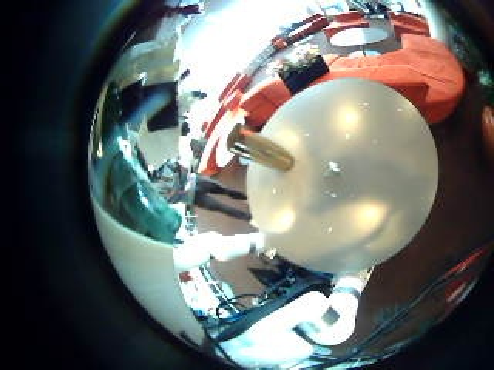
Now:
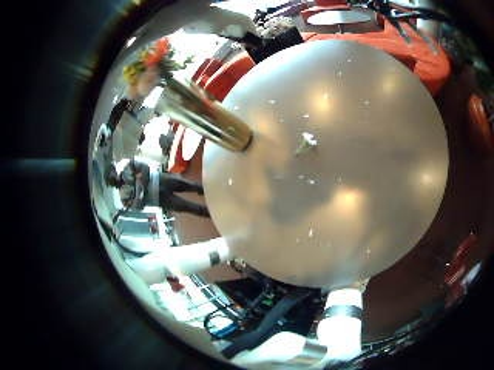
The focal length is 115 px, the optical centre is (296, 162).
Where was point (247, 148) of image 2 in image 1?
[289, 170]
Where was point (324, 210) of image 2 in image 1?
[341, 215]
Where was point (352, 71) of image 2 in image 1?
[367, 113]
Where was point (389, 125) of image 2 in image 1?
[390, 159]
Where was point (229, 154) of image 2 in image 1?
[272, 171]
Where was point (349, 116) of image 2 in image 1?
[362, 152]
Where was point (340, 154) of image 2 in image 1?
[354, 179]
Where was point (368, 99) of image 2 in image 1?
[376, 138]
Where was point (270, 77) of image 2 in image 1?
[305, 113]
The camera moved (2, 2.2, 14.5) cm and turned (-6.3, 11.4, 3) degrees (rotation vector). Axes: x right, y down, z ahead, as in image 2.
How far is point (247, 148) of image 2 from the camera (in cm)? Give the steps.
In image 1: (289, 170)
Lens distortion: small
Without the rotation = (289, 170) rotated by (6.3, -11.4, -3) degrees = (266, 158)
Shift in x = 266 - 247 = 19 px
Pixels from centre = 266 - 296 = -30 px
Depth = (focal length * move right - pixels from centre * move ahead) / shift = (115 * 2 - (-30) * 14.5) / 19 = (230 - (-435)) / 19 = 665 / 19 = 35.0 cm
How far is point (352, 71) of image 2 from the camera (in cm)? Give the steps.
In image 1: (367, 113)
Lens distortion: too large to triangulate
Estimated depth ≈ 26.1 cm
